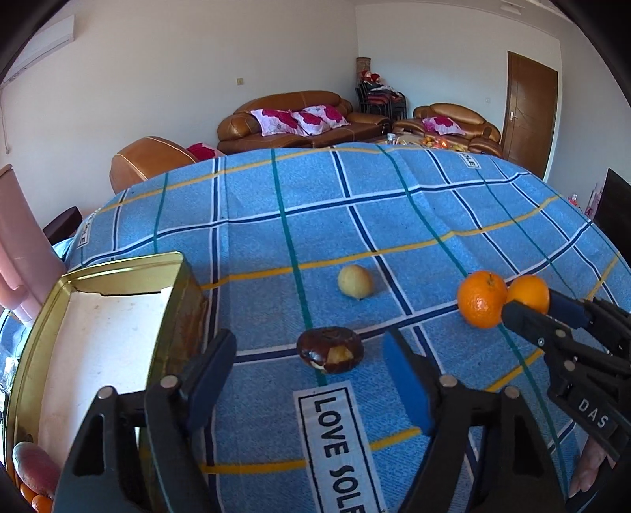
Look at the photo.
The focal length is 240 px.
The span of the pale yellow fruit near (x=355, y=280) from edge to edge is 2.8 cm.
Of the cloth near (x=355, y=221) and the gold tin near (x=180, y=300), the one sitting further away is the cloth.
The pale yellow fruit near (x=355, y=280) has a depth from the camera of 18.2 cm.
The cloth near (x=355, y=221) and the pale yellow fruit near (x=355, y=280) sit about 9.9 cm from each other.
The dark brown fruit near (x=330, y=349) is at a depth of 13.0 cm.
